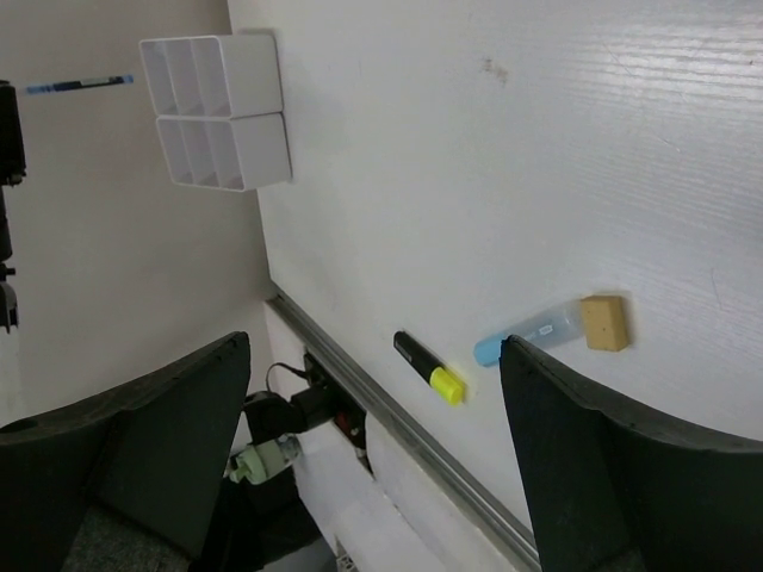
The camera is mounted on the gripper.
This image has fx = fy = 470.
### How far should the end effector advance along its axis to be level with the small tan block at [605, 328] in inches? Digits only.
3.2

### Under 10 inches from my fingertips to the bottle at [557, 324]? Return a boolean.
true

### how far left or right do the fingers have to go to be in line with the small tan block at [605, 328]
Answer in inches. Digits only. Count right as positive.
5.3

